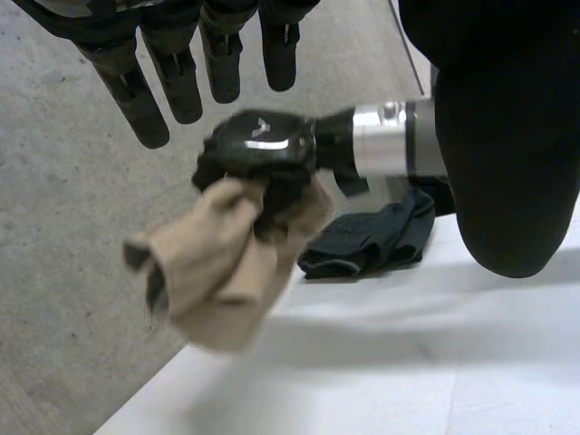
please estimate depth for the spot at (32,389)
528 millimetres

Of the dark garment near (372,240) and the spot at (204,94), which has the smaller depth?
the dark garment near (372,240)

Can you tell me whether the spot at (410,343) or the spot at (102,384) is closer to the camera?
the spot at (410,343)

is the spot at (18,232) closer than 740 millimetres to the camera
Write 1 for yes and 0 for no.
1

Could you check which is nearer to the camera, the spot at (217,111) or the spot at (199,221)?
the spot at (199,221)

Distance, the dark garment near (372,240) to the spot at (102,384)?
521 millimetres

